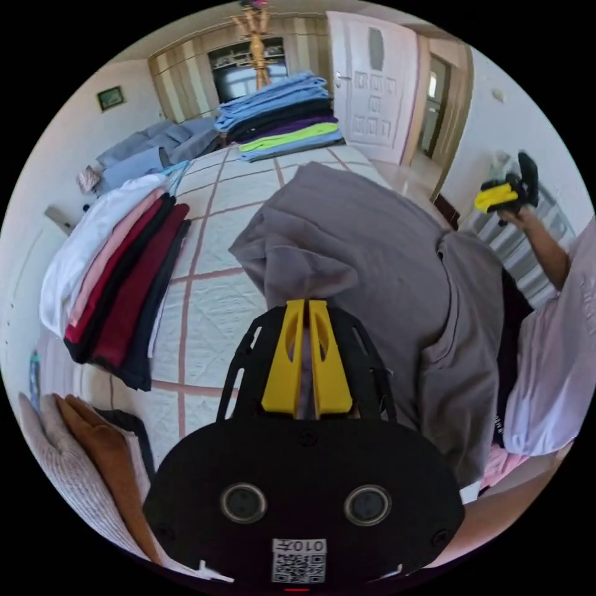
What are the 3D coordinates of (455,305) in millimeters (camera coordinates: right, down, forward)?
(248, 2, 212)

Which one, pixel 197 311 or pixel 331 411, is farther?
pixel 197 311

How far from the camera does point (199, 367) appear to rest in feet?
0.681

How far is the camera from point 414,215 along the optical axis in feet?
0.995

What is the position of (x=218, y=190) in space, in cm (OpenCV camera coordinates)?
(-22.8, -32.0, 39.8)

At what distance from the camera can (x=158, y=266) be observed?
22.8 cm

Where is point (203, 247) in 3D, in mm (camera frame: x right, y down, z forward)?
(-188, -111, 302)

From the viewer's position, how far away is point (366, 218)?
0.957 ft

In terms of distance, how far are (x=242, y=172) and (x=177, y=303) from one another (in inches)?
17.74

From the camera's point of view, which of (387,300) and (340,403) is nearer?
(340,403)

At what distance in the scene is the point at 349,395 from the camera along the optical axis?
0.212 ft

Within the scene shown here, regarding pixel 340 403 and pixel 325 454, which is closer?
pixel 325 454

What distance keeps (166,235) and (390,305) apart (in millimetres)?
375

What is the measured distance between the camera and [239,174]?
432mm

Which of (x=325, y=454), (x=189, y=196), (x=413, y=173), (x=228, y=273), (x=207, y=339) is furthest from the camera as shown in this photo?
(x=413, y=173)

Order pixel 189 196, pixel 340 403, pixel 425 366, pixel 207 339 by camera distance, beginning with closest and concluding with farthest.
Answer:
pixel 340 403
pixel 425 366
pixel 207 339
pixel 189 196

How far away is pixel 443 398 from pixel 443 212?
1.786m

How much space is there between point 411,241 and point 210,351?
0.373 meters

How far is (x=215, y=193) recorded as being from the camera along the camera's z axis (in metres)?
0.393

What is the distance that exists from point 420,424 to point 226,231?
0.450 m

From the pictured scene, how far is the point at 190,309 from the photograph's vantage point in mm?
246

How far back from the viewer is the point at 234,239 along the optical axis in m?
0.301

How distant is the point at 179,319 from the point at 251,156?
582mm
